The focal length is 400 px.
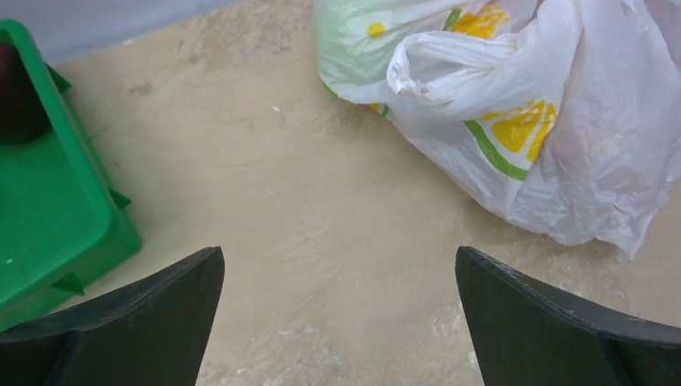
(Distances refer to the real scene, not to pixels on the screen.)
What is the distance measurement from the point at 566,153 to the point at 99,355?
22.5 centimetres

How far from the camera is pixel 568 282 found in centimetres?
26.3

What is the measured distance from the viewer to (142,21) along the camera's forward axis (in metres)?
0.41

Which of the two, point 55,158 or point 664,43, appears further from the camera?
point 55,158

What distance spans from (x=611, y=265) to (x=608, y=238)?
46 mm

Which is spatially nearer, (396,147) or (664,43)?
(664,43)

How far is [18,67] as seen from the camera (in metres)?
0.32

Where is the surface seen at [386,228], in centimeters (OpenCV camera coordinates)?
(3.4, 2.6, 29.2)

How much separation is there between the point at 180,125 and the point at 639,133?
0.33m

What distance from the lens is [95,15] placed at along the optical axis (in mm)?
401

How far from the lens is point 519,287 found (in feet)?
0.33

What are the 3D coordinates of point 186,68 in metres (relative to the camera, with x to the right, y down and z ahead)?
(-0.146, -0.118, 0.374)

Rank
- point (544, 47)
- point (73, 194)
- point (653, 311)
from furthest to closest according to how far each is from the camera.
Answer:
1. point (73, 194)
2. point (653, 311)
3. point (544, 47)

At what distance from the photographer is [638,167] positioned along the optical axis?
0.674 ft

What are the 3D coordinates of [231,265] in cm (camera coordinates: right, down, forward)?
(-8.1, 5.4, 29.5)

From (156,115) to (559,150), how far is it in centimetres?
32.4

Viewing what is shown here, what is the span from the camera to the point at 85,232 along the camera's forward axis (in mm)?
316

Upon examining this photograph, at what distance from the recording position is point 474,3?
25.4 centimetres

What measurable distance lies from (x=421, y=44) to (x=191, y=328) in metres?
0.18

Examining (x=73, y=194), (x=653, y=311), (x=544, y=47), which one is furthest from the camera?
(x=73, y=194)

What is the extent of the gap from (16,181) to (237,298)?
233mm

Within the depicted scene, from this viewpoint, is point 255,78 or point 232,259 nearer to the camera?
point 232,259

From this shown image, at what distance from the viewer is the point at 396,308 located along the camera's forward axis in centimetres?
27.0
